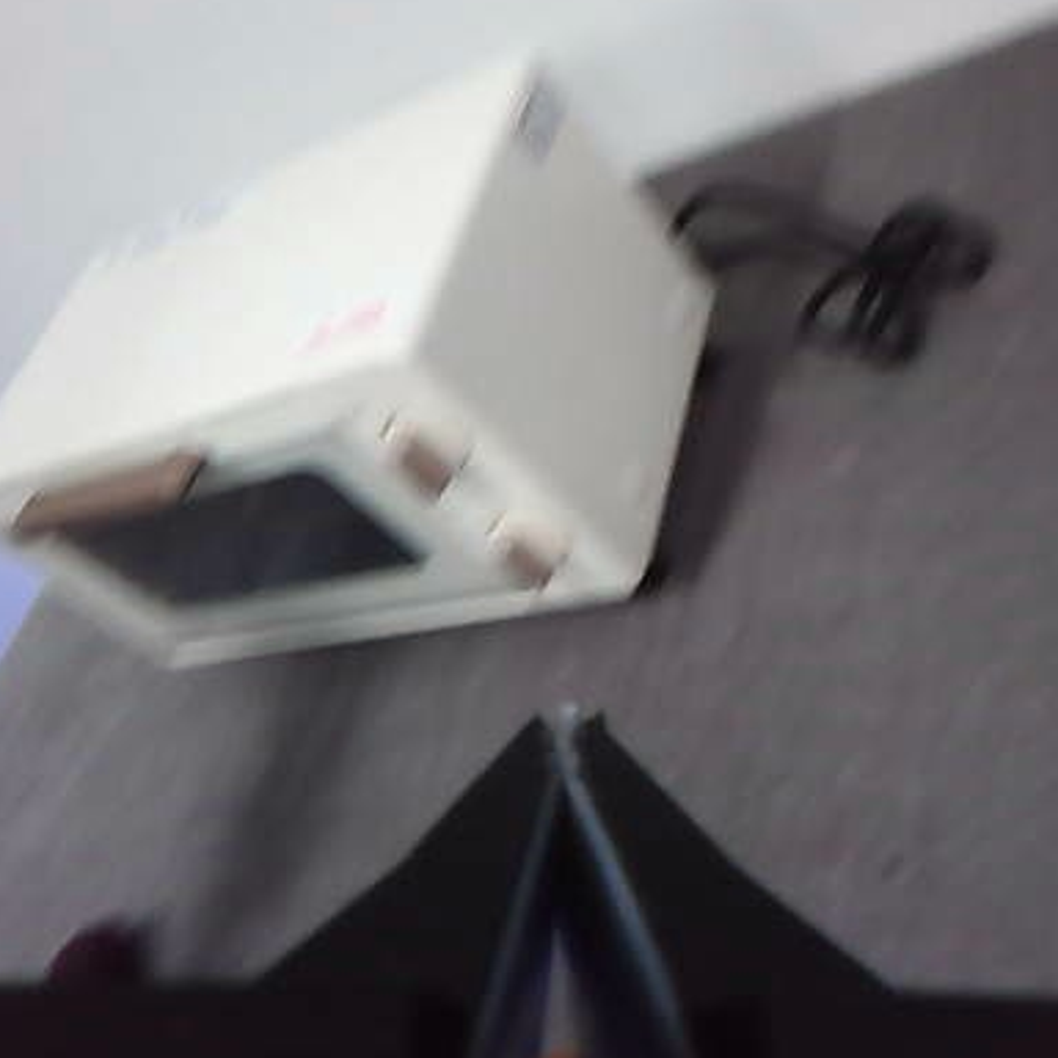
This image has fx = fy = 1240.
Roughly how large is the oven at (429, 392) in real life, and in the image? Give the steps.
True size: about 40.1 cm
Opposite edges: (71, 585), (687, 254)
Apparent size = sqrt((687 - 71)^2 + (585 - 254)^2) = 699 px
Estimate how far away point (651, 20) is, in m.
0.780
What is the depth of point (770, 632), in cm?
56.2
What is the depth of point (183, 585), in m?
0.700
